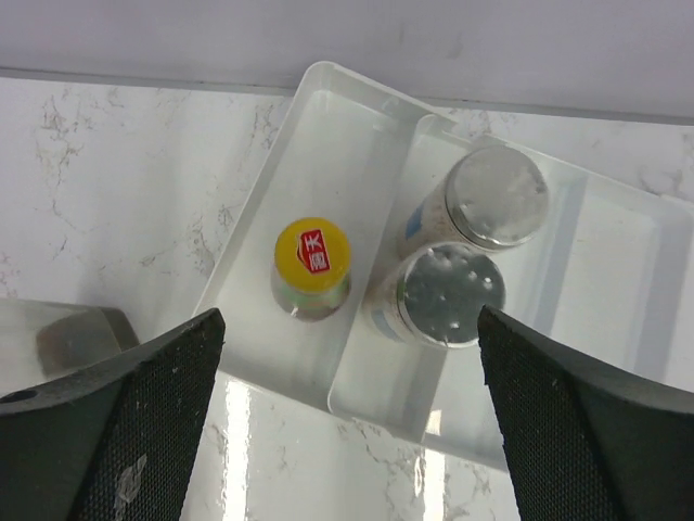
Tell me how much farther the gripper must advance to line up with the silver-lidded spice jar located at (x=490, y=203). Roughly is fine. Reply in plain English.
The silver-lidded spice jar located at (x=490, y=203) lies ahead of the gripper tips, along the gripper axis, by 90 mm.
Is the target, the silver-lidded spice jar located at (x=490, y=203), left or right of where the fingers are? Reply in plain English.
With the gripper as reference, the silver-lidded spice jar located at (x=490, y=203) sits to the right.
